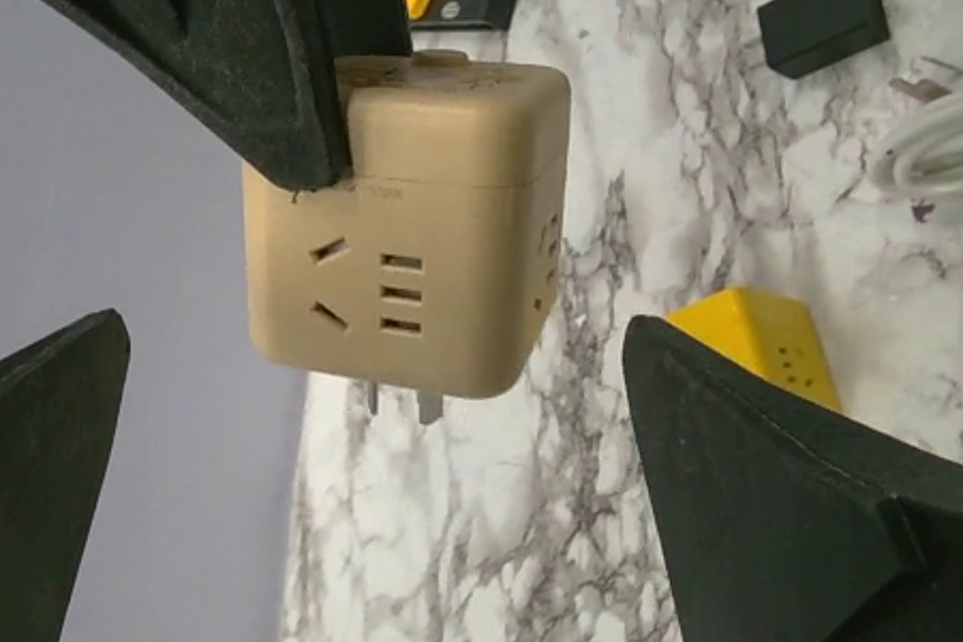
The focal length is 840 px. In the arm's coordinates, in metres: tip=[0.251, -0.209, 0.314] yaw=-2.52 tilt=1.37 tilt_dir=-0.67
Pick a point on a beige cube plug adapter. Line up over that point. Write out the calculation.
Beige cube plug adapter: pixel (407, 274)
Where the gripper would land: (426, 345)
Offset right in the picture ≈ 0.002 m
Offset up in the picture ≈ 0.012 m
Picture right, in the arm's axes = (cos(yaw), sin(yaw)) = (cos(-2.52), sin(-2.52)) = (-0.813, -0.582)
Picture up, in the arm's axes = (-sin(yaw), cos(yaw)) = (0.582, -0.813)
Move = offset right × picture right + offset up × picture up = 0.002 × (-0.813, -0.582) + 0.012 × (0.582, -0.813) = (0.005, -0.011) m
Target = tip + move = (0.251, -0.209) + (0.005, -0.011) = (0.256, -0.220) m
Distance to move = √(0.005² + (-0.011)²) = 0.012 m
Lined up before the move (within 0.02 m)? 0.012 < 0.02, so yes
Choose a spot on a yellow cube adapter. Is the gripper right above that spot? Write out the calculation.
Yellow cube adapter: pixel (762, 332)
Where the gripper would land: (426, 345)
Offset right in the picture ≈ -0.069 m (as if seen from straight overhead; perspective puts the point's pixel right of the landing spot)
Offset up in the picture ≈ 0.049 m
Picture right, in the arm's axes = (cos(yaw), sin(yaw)) = (cos(-2.52), sin(-2.52)) = (-0.813, -0.582)
Picture up, in the arm's axes = (-sin(yaw), cos(yaw)) = (0.582, -0.813)
Move = offset right × picture right + offset up × picture up = -0.069 × (-0.813, -0.582) + 0.049 × (0.582, -0.813) = (0.085, 0.000) m
Target = tip + move = (0.251, -0.209) + (0.085, 0.000) = (0.336, -0.209) m
Distance to move = √(0.085² + 0.000²) = 0.085 m
Lined up (within 0.02 m)? 0.085 ≥ 0.02, so no
